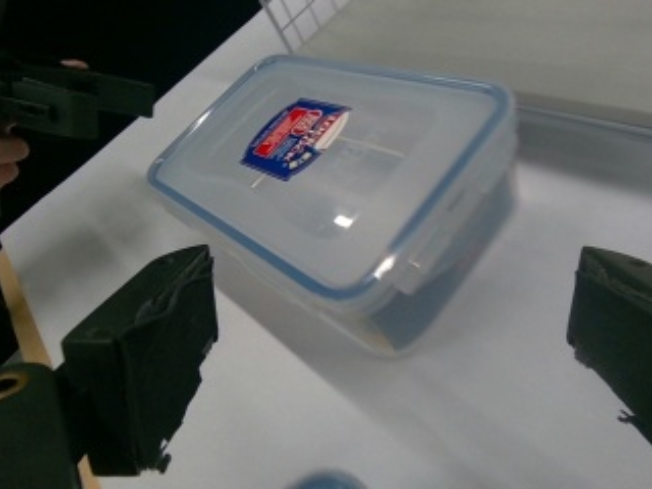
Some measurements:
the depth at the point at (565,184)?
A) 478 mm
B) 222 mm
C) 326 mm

B

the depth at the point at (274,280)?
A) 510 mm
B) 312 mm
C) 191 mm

C

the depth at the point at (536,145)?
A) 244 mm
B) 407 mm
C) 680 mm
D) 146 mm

A

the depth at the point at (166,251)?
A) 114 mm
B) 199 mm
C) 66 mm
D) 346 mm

D

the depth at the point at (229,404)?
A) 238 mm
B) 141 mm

A

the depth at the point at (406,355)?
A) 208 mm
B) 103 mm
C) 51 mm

A

